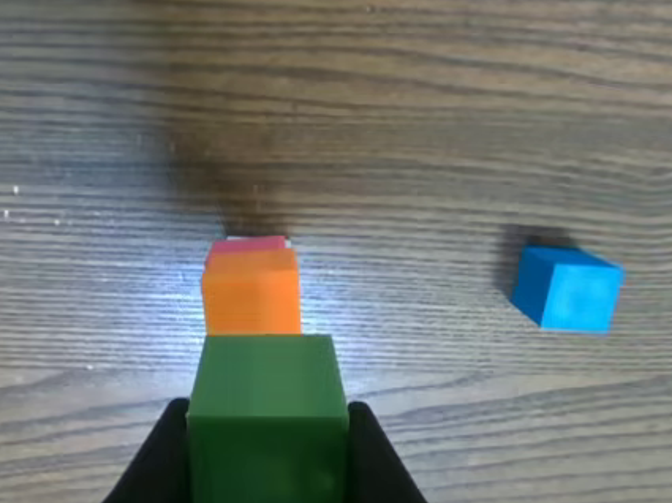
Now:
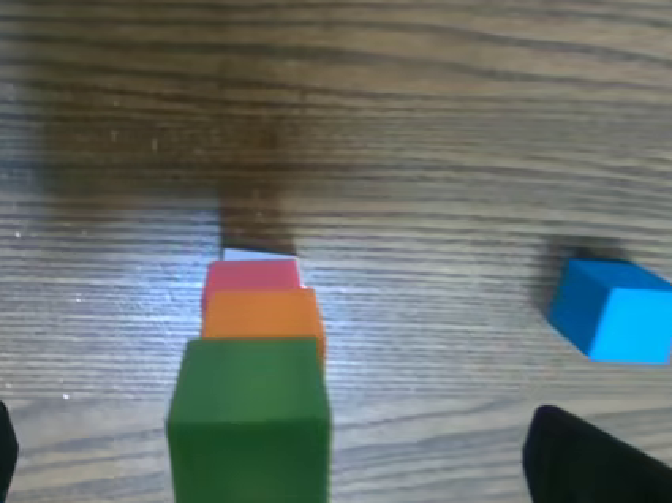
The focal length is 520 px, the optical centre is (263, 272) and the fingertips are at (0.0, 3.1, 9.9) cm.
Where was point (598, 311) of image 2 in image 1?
[547, 287]
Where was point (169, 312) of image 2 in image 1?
[182, 291]
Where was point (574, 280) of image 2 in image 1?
[529, 264]
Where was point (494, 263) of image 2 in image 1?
[460, 249]
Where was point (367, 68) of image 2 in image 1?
[347, 84]
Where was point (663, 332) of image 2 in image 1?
[601, 304]
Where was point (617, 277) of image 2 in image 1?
[562, 259]
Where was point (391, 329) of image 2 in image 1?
[373, 308]
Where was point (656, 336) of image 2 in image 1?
[595, 307]
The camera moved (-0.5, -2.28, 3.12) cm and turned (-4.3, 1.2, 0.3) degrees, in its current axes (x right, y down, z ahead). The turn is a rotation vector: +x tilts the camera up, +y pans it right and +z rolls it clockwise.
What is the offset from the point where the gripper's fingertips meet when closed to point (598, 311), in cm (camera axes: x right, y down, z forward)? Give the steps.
Match in image 1: (547, 287)
Lens distortion: small
With the camera's turn undone = (547, 287) rotated by (4.3, -1.2, -0.3) degrees = (533, 247)
Shift in x = 533 - 598 = -65 px
Pixels from centre = 533 - 263 = 270 px
Depth = (focal length * move right - pixels from centre * move ahead) / shift = (520 * (-0.5) - 270 * 3.12) / (-65) = (-260 - 842.4) / (-65) = -1102.4 / (-65) = 17.0 cm
Right of the camera = (x - centre x) * depth / focal length = (598 - 263) * 17.0 / 520 = 11.0 cm
Down from the camera = (y - centre y) * depth / focal length = (311 - 272) * 17.0 / 520 = 1.3 cm
Offset = (right, down, depth) - fingertips = (11.0, 1.3, 17.0) - (0.0, 3.1, 9.9) = (11.0, -1.8, 7.1) cm
Would closing now pinch that exact spot? no
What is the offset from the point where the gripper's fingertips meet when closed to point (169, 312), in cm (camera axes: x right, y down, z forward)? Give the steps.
Match in image 1: (182, 291)
Lens distortion: small
With the camera's turn undone = (182, 291) rotated by (4.3, -1.2, -0.3) degrees = (171, 252)
Shift in y = 252 - 312 = -60 px
Pixels from centre = 252 - 272 = -20 px
Depth = (focal length * move down - pixels from centre * move ahead) / shift = (520 * (-2.28) - (-20) * 3.12) / (-60) = (-1185.6 - (-62.4)) / (-60) = -1123.2 / (-60) = 18.7 cm
Right of the camera = (x - centre x) * depth / focal length = (169 - 263) * 18.7 / 520 = -3.4 cm
Down from the camera = (y - centre y) * depth / focal length = (312 - 272) * 18.7 / 520 = 1.4 cm
Offset = (right, down, depth) - fingertips = (-3.4, 1.4, 18.7) - (0.0, 3.1, 9.9) = (-3.4, -1.7, 8.8) cm
Would closing now pinch that exact spot? no
